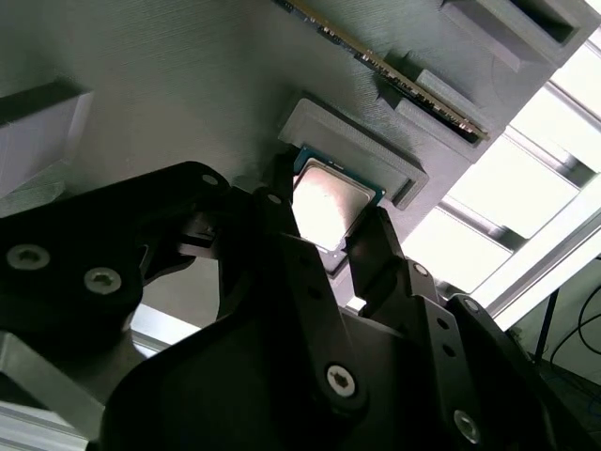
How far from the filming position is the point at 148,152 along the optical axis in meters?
0.150

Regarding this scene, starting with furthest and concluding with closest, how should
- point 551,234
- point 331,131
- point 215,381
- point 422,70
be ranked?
point 551,234 → point 331,131 → point 422,70 → point 215,381

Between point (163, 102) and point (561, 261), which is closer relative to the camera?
point (163, 102)

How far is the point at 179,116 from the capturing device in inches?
5.59

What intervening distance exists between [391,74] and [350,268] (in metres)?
0.075

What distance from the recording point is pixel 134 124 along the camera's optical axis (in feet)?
0.472

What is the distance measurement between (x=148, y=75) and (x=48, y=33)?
35 millimetres

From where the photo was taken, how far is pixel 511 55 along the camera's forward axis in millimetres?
128

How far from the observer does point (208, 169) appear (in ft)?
0.375

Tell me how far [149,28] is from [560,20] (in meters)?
0.129

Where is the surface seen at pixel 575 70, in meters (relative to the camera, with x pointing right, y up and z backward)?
(0.104, 0.057, -0.138)

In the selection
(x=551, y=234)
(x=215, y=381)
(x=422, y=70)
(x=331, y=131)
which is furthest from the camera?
(x=551, y=234)

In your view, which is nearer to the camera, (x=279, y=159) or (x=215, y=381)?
(x=215, y=381)

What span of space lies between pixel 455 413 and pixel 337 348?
0.024 meters

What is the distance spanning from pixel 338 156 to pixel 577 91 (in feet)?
0.316

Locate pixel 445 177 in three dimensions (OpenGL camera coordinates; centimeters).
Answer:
(6.0, 1.9, -15.3)

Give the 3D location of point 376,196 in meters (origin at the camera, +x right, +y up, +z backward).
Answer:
(0.030, 0.010, -0.146)

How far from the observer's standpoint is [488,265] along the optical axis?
185mm

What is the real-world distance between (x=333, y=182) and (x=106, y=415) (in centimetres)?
10.7

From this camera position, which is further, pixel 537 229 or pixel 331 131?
pixel 537 229

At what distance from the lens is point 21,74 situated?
135mm

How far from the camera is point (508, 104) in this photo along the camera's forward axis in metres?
0.138

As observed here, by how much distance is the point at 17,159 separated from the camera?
0.383ft
